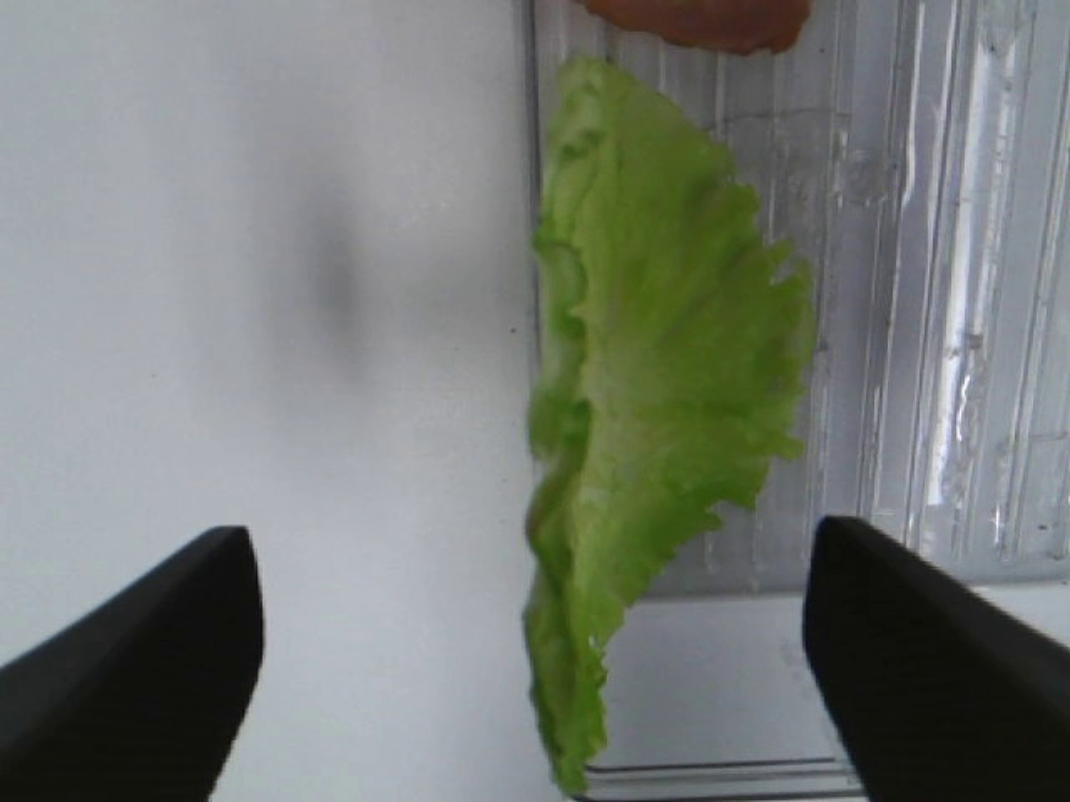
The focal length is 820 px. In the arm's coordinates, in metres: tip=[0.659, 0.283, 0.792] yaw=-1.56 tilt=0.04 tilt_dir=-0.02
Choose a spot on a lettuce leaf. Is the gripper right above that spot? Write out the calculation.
Lettuce leaf: pixel (661, 436)
Spot straight below the gripper: (526, 420)
Offset right in the image ≈ 0.027 m
Offset up in the image ≈ 0.003 m
Image right, in the arm's axes = (cos(yaw), sin(yaw)) = (cos(-1.56), sin(-1.56)) = (0.011, -1.000)
Image up, in the arm's axes = (-sin(yaw), cos(yaw)) = (1.000, 0.011)
Move = offset right · image right + offset up · image up = 0.027 · (0.011, -1.000) + 0.003 · (1.000, 0.011) = (0.003, -0.027) m
Target = tip + move = (0.659, 0.283) + (0.003, -0.027) = (0.662, 0.256) m
Length of the move = √(0.003² + (-0.027)²) = 0.027 m
Lined up (within 0.02 m)? 0.027 ≥ 0.02, so no
